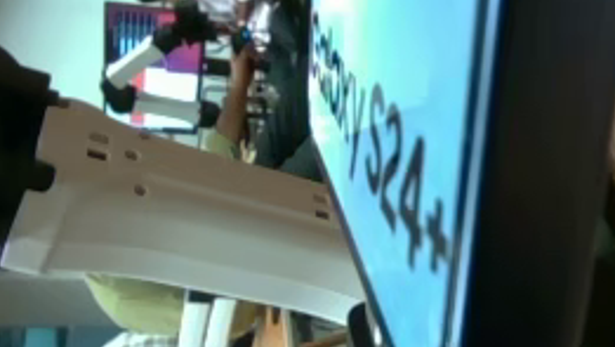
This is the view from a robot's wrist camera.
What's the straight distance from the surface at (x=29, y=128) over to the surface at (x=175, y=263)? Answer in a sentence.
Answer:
The direct distance between the surface at (x=29, y=128) and the surface at (x=175, y=263) works out to 0.08 meters.
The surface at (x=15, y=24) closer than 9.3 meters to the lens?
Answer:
Yep.
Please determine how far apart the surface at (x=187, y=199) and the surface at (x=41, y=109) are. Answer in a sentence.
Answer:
From the surface at (x=187, y=199) to the surface at (x=41, y=109) it is 0.07 meters.
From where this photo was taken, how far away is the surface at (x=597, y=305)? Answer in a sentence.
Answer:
Measured from the camera, the surface at (x=597, y=305) is 0.42 meters away.
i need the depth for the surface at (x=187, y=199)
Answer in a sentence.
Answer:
The z-distance from the camera to the surface at (x=187, y=199) is 0.34 meters.
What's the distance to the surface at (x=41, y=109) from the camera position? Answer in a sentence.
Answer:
The camera is separated from the surface at (x=41, y=109) by 0.34 meters.
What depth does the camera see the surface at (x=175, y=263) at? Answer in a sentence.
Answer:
The distance from the camera to the surface at (x=175, y=263) is 0.35 meters.
